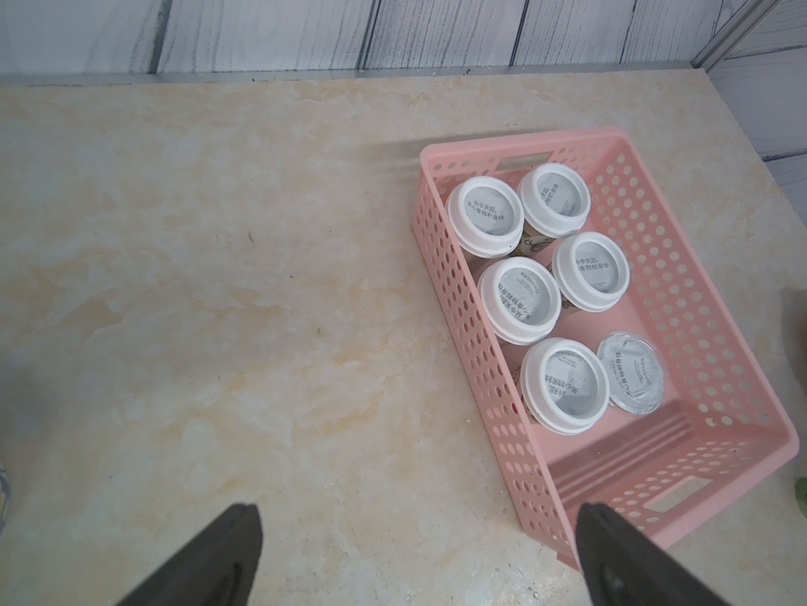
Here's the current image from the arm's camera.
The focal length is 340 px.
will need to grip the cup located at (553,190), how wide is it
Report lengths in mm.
63 mm
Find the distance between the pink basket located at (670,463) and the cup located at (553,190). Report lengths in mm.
270 mm
